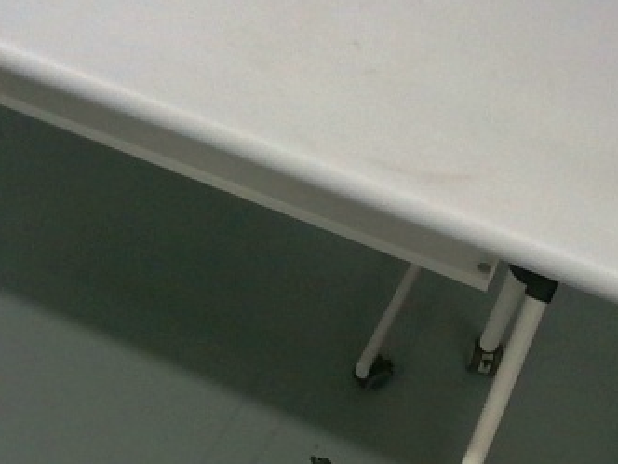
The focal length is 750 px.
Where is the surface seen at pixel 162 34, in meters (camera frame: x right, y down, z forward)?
(-0.102, -0.137, 0.561)

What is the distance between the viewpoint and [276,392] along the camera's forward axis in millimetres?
1191

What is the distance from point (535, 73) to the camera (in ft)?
1.85

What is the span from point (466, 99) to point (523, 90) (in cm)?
4.8

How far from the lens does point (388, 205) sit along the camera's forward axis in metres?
0.47

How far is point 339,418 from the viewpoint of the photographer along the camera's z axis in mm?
1163

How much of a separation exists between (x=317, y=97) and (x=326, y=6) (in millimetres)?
112

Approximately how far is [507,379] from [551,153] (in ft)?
1.40

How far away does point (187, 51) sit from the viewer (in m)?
0.55

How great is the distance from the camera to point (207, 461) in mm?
1106

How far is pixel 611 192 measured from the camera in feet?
1.57

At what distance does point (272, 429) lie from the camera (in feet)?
3.76

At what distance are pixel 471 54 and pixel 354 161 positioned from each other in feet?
0.51

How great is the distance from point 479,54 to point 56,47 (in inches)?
11.80

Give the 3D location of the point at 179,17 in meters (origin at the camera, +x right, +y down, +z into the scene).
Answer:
(-0.093, -0.153, 0.576)

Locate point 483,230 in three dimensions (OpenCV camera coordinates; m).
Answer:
(0.107, -0.001, 0.455)

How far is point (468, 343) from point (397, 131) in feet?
2.75

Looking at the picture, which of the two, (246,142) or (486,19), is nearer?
(246,142)

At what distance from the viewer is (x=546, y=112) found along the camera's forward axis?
1.745ft

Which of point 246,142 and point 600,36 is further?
point 600,36
